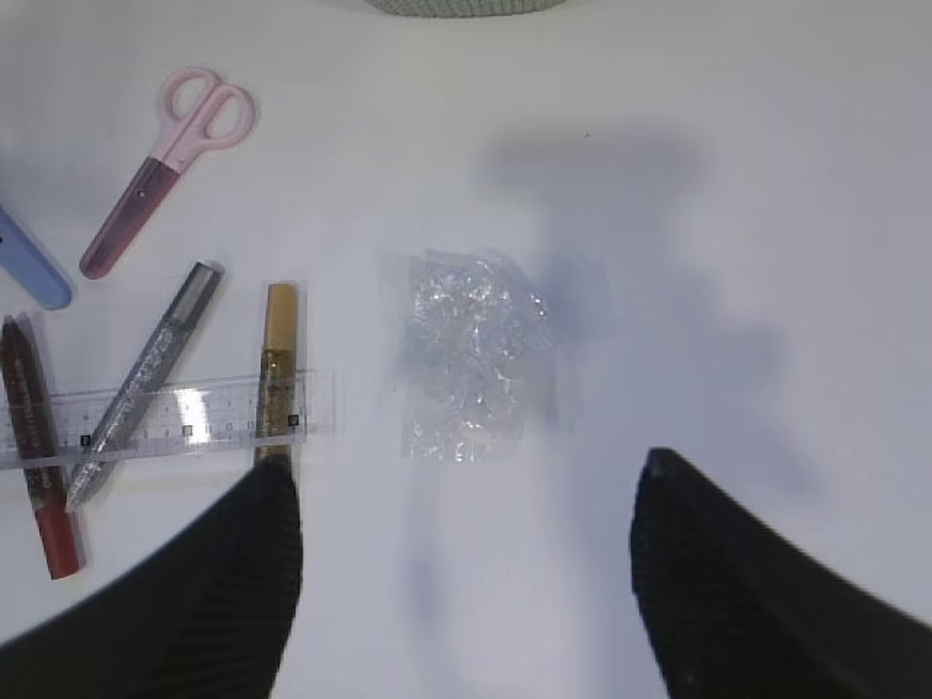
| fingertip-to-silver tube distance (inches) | 10.5 |
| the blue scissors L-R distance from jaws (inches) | left 8.6 |
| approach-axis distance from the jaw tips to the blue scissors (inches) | 10.0 |
